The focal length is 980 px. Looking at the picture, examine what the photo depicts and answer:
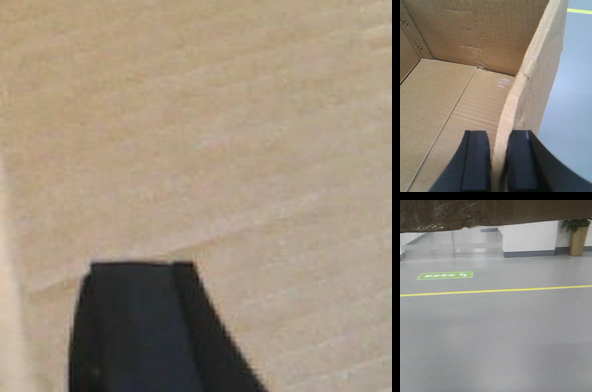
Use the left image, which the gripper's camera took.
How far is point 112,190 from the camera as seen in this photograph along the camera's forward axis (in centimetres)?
29.3

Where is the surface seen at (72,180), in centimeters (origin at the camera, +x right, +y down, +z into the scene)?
(-3.6, -0.4, 29.1)

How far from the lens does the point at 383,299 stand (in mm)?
301

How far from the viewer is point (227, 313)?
11.37 inches

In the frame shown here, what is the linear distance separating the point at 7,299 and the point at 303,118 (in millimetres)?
233

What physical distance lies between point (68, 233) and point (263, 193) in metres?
0.060

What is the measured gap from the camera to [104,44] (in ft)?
1.014

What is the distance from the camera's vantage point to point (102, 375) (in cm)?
9.1

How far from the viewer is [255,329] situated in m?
0.290

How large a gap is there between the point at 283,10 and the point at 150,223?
87mm

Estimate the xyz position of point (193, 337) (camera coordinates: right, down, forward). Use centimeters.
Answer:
(0.0, 1.3, 9.8)

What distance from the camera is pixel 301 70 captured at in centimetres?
32.0

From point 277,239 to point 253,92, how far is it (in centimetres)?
4.6

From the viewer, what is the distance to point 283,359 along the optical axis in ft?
0.951

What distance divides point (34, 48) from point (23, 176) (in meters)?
0.042

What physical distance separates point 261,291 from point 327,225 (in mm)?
29

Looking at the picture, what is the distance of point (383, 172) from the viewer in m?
0.314

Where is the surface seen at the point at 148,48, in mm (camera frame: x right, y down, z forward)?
(-14, -46, 312)
